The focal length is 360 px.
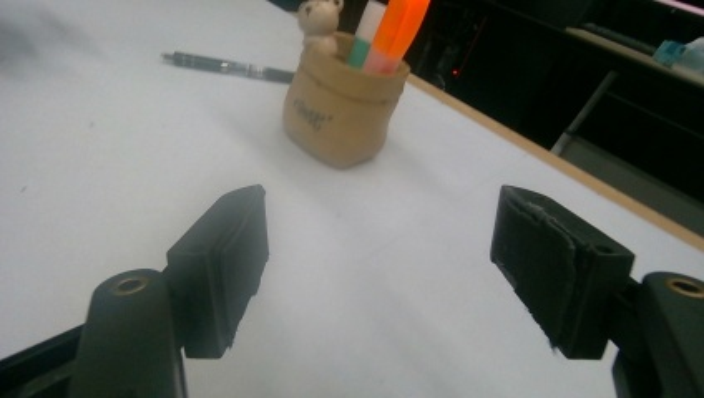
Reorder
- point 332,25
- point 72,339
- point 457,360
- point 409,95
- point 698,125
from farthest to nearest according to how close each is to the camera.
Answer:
point 698,125, point 409,95, point 332,25, point 457,360, point 72,339

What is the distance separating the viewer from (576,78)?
1403 mm

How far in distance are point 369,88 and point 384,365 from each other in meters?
0.164

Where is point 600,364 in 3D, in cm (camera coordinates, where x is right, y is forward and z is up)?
(13.6, 19.6, -9.1)

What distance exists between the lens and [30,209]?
0.576ft

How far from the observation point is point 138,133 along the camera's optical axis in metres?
0.243

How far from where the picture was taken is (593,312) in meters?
0.070

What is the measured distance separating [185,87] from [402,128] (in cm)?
20.3

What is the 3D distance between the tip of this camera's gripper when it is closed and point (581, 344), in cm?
6.0

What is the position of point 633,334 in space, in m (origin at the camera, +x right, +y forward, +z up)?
(0.050, 0.063, -0.024)

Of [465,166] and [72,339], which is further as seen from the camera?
[465,166]

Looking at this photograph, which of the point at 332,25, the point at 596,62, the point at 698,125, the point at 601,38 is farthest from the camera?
the point at 698,125

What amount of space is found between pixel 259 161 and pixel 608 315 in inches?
8.83

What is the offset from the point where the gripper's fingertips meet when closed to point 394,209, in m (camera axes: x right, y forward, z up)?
(0.021, 0.142, -0.001)

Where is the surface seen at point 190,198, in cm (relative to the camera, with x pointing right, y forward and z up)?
(-9.4, 21.0, 0.0)

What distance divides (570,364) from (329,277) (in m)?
0.136

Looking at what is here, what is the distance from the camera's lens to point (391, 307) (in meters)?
0.188

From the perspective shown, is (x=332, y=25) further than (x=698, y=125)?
No

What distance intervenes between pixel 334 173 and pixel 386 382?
152 millimetres

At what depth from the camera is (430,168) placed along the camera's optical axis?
314 millimetres

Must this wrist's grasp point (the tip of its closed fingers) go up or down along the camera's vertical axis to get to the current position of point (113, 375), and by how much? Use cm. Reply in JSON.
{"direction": "down", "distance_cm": 1.7}

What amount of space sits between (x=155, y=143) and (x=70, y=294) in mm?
119

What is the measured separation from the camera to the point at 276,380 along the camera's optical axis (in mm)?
145

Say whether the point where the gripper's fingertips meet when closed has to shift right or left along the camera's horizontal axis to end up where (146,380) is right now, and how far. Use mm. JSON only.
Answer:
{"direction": "left", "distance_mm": 35}

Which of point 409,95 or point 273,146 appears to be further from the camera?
point 409,95

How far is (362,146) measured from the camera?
0.880 feet

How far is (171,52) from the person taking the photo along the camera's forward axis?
0.355 meters
